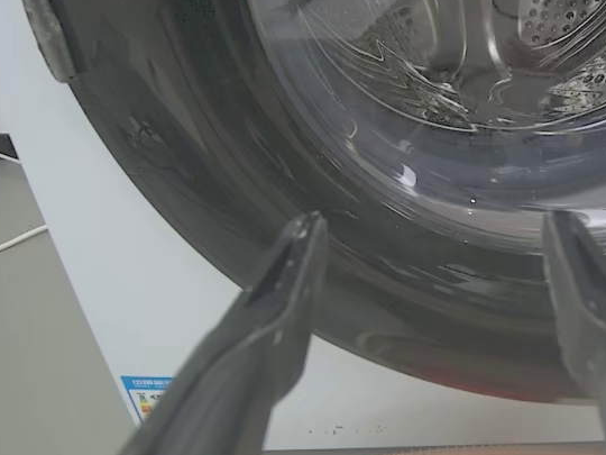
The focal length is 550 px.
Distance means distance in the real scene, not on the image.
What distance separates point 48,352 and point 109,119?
532mm

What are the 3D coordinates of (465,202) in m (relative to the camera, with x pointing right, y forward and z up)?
(0.109, 0.369, 0.016)

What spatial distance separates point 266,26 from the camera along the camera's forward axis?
0.32m

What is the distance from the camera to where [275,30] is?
0.33 metres

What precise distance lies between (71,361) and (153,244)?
403mm

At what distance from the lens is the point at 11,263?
0.92m

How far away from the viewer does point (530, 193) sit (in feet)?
1.18

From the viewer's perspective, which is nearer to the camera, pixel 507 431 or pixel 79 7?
pixel 79 7

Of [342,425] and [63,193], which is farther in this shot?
[342,425]

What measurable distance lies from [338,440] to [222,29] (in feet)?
1.29

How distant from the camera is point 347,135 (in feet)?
1.18

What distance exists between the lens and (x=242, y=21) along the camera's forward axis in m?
0.32

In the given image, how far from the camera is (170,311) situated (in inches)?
17.96

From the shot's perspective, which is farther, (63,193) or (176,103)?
(63,193)

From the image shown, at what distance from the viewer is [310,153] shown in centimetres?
34.8

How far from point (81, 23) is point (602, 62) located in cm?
30.7

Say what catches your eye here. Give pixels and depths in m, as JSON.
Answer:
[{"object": "white washing machine", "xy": [81, 257], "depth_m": 0.434}]

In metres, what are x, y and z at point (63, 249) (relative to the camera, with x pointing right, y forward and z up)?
(-0.161, 0.432, -0.014)
